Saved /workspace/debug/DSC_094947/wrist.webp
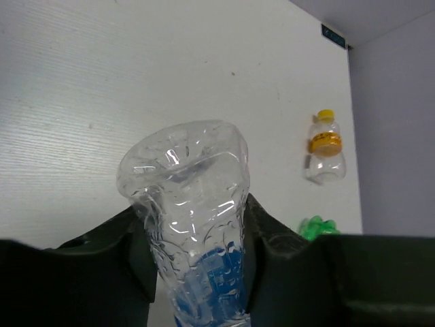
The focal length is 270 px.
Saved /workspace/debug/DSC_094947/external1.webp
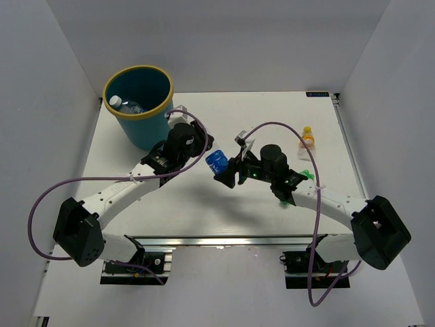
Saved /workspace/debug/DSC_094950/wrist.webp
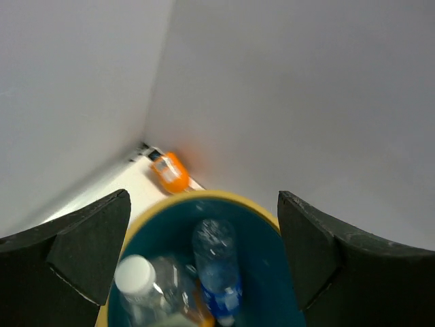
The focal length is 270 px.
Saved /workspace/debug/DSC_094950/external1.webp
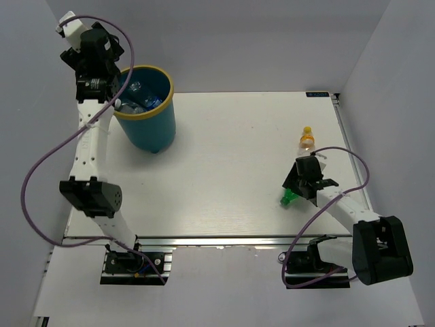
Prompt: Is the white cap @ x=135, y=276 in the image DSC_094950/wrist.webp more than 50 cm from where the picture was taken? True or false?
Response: False

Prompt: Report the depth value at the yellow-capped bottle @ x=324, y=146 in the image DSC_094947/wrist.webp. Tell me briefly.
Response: 51.7 cm or so.

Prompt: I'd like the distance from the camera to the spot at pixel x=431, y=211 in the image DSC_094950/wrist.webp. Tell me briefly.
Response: Depth: 36.8 cm.

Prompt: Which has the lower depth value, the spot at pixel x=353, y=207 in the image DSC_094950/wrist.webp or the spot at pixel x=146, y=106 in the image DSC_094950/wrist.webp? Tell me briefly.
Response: The closer one is the spot at pixel x=353, y=207 in the image DSC_094950/wrist.webp.

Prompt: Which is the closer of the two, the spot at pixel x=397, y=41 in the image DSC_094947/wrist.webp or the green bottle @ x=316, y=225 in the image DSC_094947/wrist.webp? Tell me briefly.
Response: The green bottle @ x=316, y=225 in the image DSC_094947/wrist.webp is nearer the lens.

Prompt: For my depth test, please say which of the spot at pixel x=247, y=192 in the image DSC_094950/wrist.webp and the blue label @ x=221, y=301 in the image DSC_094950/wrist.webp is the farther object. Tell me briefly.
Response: The spot at pixel x=247, y=192 in the image DSC_094950/wrist.webp.

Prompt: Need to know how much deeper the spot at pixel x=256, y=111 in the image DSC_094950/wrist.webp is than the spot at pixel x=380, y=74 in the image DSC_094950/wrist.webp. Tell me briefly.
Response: About 12.7 cm further away.

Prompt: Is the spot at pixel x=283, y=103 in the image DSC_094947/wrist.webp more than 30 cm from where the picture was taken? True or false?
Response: True

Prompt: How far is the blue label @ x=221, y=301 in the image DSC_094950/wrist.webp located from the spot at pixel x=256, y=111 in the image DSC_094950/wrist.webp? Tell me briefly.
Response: Straight line: 29.6 cm.

